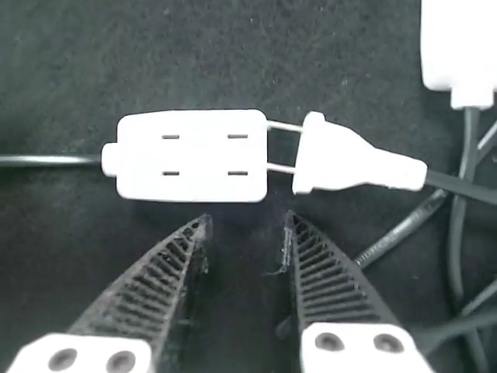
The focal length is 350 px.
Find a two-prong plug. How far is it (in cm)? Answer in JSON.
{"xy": [350, 162], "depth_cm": 11.5}
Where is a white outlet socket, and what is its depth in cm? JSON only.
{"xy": [189, 156], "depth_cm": 11.6}
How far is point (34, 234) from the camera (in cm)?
14.1
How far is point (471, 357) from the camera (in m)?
0.12
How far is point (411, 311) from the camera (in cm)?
12.7
